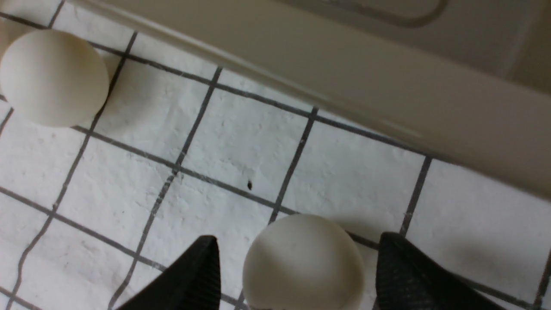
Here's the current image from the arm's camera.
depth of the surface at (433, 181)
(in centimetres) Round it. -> 15 cm
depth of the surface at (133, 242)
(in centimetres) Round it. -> 16 cm
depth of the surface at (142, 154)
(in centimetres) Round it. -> 17 cm
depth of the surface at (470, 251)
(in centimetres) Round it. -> 14 cm
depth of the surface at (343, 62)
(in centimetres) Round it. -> 7 cm
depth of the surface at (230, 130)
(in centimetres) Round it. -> 17 cm
